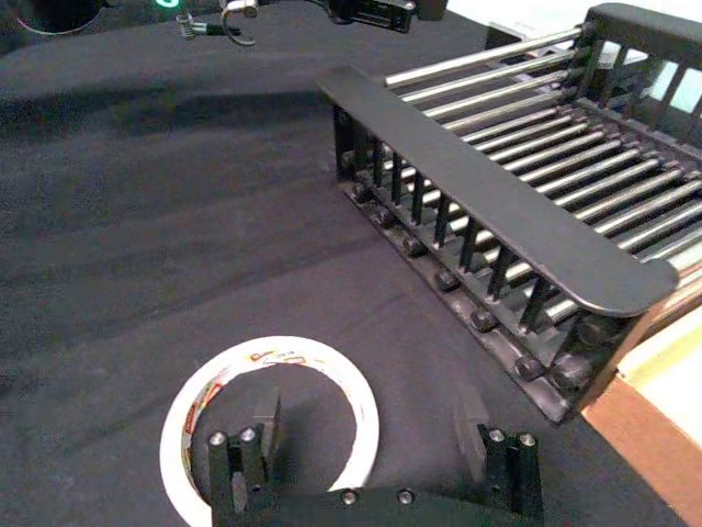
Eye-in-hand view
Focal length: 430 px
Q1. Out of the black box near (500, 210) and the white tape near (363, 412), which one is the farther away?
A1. The white tape.

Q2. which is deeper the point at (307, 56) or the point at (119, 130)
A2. The point at (307, 56).

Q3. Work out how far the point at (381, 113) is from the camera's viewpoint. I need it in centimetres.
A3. Approx. 22 cm.

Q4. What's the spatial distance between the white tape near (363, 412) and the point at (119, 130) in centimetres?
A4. Approx. 38 cm.

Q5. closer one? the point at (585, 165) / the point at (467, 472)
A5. The point at (467, 472).

